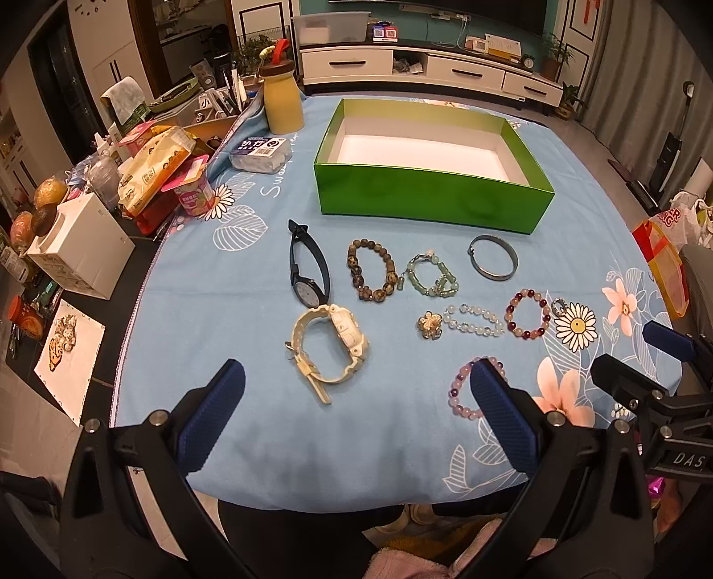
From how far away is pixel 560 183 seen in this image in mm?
370

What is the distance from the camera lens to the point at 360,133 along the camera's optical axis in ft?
1.365

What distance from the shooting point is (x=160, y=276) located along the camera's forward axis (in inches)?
11.03

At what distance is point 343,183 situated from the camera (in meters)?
0.277

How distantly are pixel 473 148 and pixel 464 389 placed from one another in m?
0.393

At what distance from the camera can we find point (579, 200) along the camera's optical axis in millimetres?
348

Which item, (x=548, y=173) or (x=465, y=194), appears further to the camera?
(x=548, y=173)

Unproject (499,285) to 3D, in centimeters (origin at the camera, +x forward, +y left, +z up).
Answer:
(26.4, -15.3, -0.3)

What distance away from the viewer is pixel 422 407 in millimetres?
206

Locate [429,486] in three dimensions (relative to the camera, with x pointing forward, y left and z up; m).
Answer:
(0.169, -0.059, -0.163)

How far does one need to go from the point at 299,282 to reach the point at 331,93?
1.893 m

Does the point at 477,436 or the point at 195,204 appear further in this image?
the point at 195,204

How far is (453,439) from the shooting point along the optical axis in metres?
0.189

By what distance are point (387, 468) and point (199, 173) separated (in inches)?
14.81

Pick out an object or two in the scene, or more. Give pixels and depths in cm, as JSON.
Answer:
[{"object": "green box", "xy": [427, 151], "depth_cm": 39.4}]

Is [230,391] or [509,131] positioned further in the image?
[509,131]

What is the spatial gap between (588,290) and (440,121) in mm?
338

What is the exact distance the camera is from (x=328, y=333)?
24.3 cm
